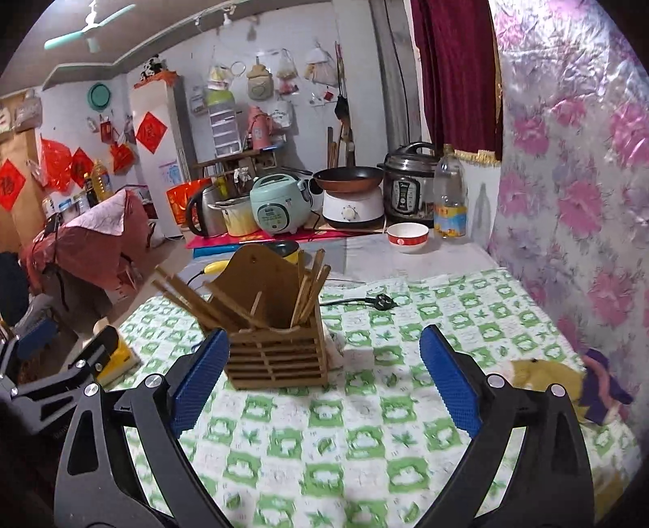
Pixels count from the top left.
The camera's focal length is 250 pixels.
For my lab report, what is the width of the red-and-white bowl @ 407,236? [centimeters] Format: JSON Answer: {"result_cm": 11.1}
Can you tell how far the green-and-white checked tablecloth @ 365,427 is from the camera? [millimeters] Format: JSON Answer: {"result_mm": 246}
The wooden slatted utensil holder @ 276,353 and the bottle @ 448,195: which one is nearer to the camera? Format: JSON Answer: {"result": "wooden slatted utensil holder"}
